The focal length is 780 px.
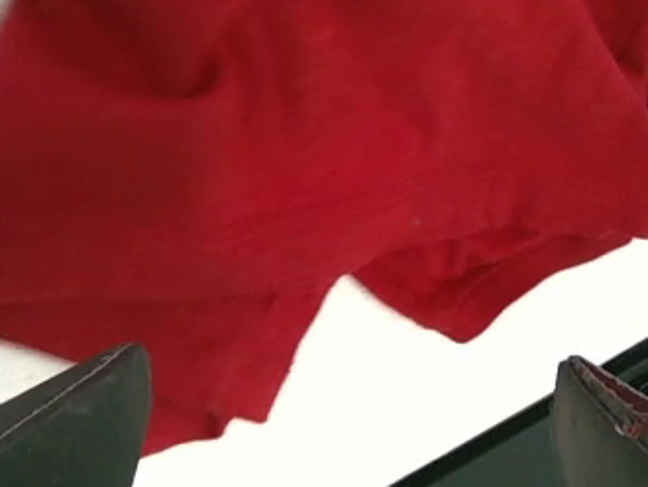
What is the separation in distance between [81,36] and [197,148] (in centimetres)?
3.8

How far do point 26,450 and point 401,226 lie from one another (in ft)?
0.62

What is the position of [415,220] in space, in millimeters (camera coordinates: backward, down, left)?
(-280, -8, -33)

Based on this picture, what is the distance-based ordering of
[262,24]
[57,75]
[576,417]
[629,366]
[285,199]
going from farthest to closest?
[629,366]
[285,199]
[262,24]
[57,75]
[576,417]

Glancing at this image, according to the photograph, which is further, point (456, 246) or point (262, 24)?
point (456, 246)

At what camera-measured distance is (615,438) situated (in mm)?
104

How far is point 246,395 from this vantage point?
266 mm

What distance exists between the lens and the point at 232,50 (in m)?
0.20

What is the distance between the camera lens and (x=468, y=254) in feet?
1.07

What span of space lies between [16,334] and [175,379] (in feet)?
0.17

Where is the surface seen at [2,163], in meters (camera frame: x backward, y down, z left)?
(-0.181, -0.018, 0.073)

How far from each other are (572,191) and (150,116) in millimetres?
197

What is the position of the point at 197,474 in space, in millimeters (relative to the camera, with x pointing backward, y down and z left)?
(-282, 84, 46)

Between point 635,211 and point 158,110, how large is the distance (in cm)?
23.4

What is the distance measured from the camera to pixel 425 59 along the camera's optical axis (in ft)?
0.79

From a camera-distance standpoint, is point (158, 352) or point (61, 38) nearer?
point (61, 38)

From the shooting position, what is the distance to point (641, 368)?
1.658 ft

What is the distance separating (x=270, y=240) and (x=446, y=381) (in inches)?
6.48

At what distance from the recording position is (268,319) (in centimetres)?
25.7

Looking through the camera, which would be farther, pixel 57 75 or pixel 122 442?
pixel 57 75

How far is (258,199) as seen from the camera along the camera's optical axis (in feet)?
0.75

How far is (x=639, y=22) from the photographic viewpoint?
0.30 metres

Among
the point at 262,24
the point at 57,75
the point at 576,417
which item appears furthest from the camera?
the point at 262,24
